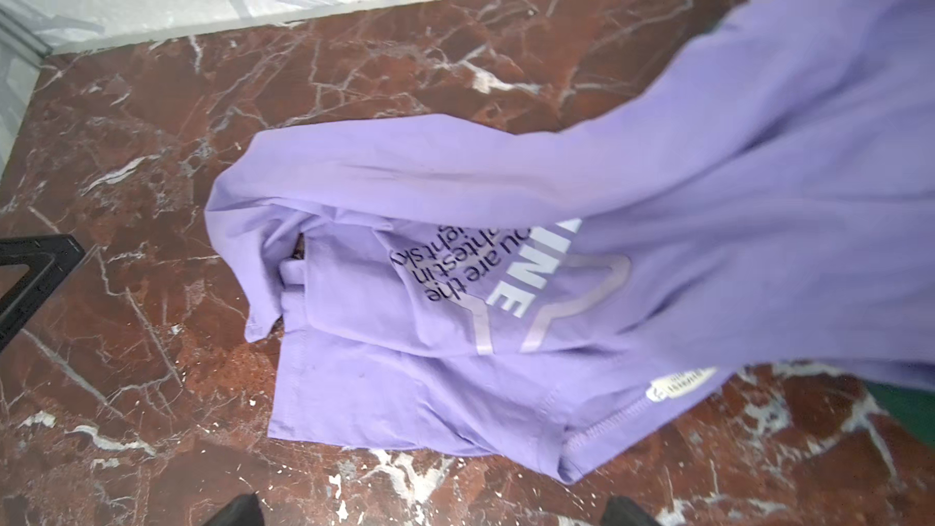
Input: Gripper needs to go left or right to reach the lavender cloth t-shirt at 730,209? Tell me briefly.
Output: To grasp the lavender cloth t-shirt at 730,209, the jaws have to slide right.
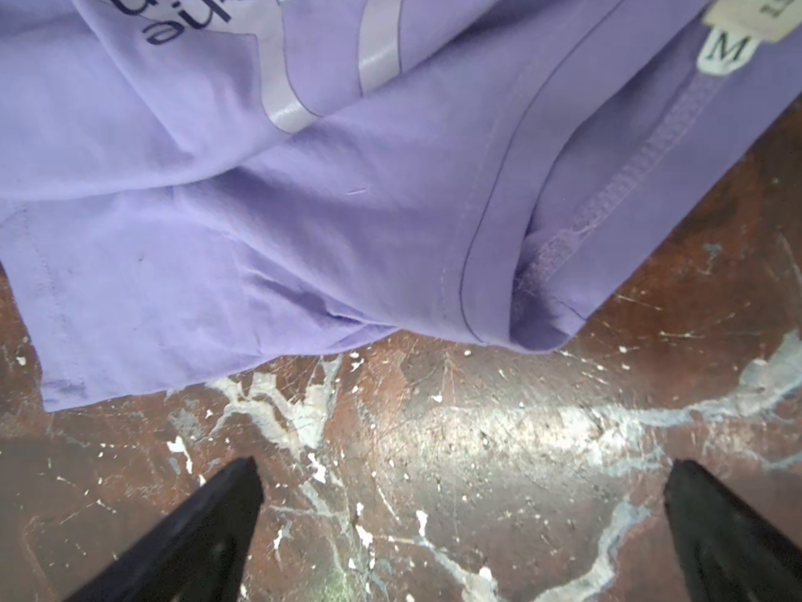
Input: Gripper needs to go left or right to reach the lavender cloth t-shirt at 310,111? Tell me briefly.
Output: To grasp the lavender cloth t-shirt at 310,111, the jaws have to slide left.
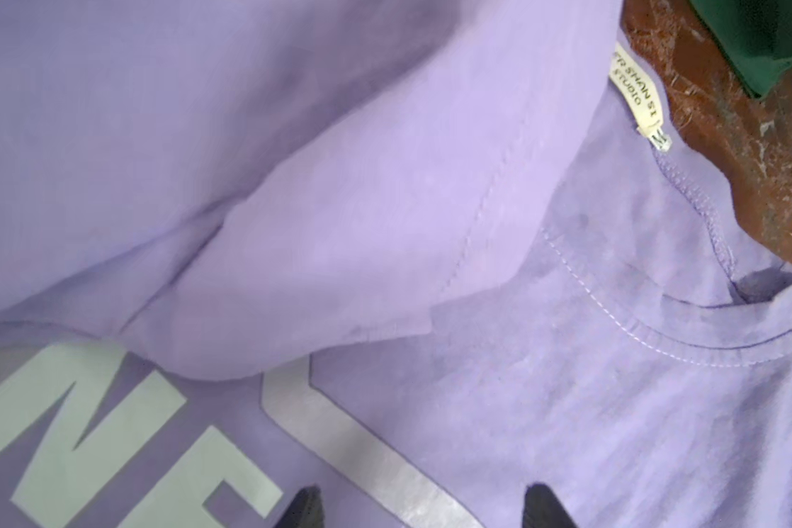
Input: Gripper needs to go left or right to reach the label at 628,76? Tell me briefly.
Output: To grasp the label at 628,76, the jaws have to slide right.
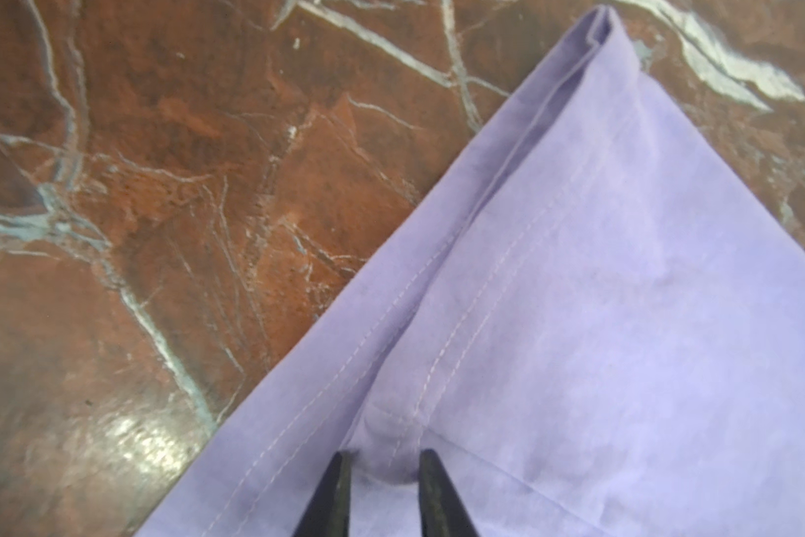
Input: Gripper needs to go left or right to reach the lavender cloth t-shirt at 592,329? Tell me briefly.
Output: To grasp the lavender cloth t-shirt at 592,329, the jaws have to slide right.
